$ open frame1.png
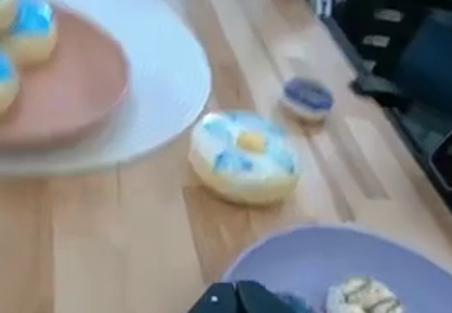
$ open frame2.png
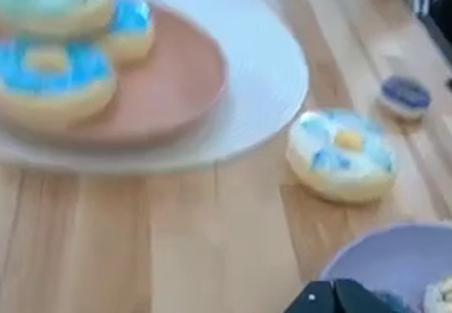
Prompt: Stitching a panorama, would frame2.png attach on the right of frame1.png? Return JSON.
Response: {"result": "no"}

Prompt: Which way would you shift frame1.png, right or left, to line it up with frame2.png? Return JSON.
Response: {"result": "right"}

